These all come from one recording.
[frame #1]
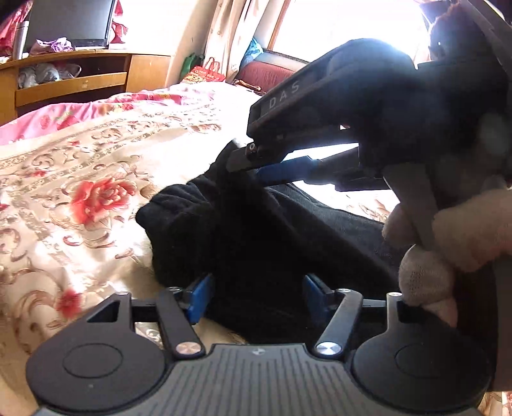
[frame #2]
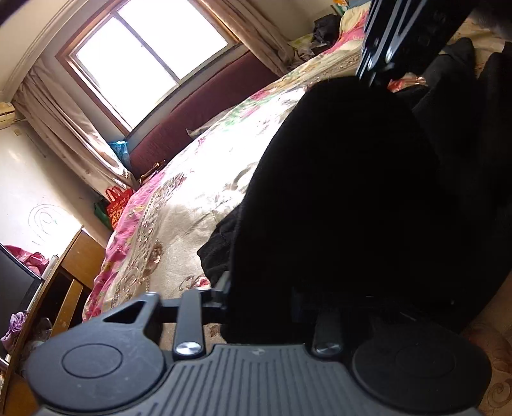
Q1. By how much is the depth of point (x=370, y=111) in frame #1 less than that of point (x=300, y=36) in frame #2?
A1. 169.6 centimeters

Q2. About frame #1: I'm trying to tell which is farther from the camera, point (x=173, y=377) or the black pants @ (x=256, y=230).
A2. the black pants @ (x=256, y=230)

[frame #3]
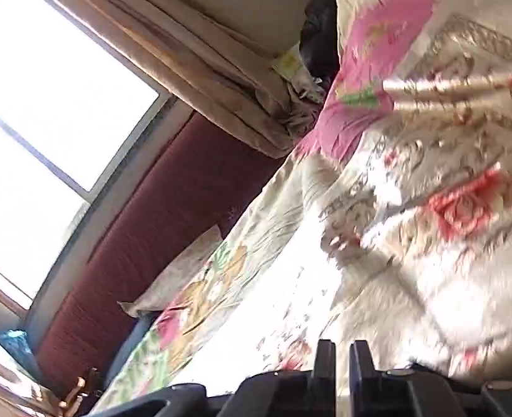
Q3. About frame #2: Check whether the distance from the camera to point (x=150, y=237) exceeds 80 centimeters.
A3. nope

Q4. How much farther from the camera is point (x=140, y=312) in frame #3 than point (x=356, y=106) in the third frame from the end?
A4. 184.8 centimeters

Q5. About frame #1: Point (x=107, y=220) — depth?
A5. 20.8 centimeters

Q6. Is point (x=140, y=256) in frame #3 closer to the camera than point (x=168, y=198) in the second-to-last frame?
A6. nope

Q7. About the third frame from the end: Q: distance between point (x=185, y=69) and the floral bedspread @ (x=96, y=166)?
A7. 227.5 centimeters

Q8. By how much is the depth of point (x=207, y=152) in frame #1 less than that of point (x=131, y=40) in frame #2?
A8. 123.1 centimeters

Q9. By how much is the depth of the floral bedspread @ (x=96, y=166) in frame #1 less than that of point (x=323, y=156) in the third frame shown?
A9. 45.8 centimeters

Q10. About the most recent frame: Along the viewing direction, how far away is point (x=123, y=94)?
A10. 220.0 centimeters

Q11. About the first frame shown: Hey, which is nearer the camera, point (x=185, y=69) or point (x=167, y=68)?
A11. point (x=167, y=68)

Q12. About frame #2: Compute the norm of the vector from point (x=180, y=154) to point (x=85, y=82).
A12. 176.3 centimeters

